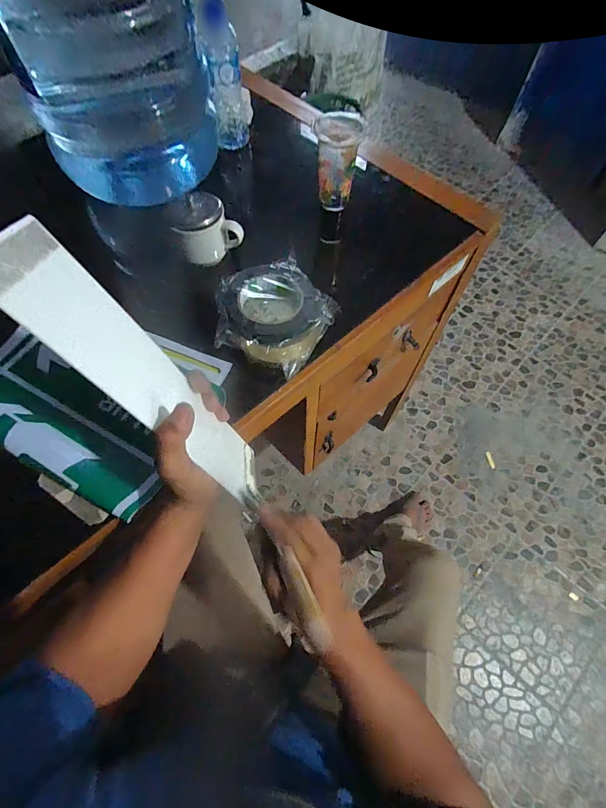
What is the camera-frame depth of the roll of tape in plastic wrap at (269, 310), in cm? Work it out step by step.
Opposite edges: (218, 287), (325, 334)
Real size parallel to the image plane ≈ 15.2 cm
Size in pixels = √((325 - 218)² + (334 - 287)²) = 117 px
Focal length ≈ 350 px
Distance from the camera = focal length × real size / size in pixels = 350 × 15.2 / 117 = 45.5 cm
